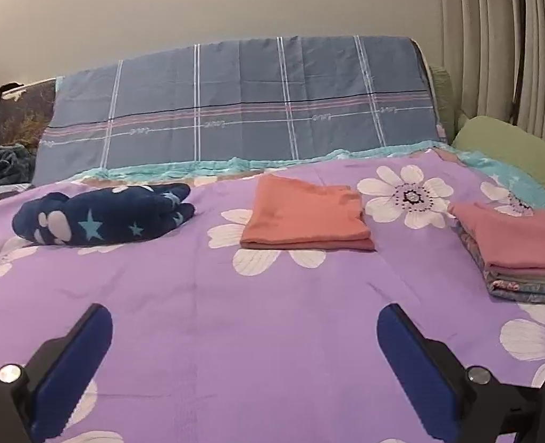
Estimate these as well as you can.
* **the folded salmon garment located at (307, 221) ↔ the navy fleece garment located at (105, 216) distance:** 349 millimetres
* **depth at the spot at (470, 325):** 297 millimetres
* **farther from camera (the green pillow located at (520, 157) vs the folded salmon garment located at (307, 221)):** The green pillow
* **nearest to cam (the spot at (416, 23)|the navy fleece garment located at (105, 216)):** The navy fleece garment located at (105, 216)
* **the spot at (153, 305) distance to camera:** 376 millimetres
* **depth of the spot at (113, 88):** 1032 millimetres
* **distance the spot at (113, 88) to the green pillow located at (520, 157):** 1403 millimetres
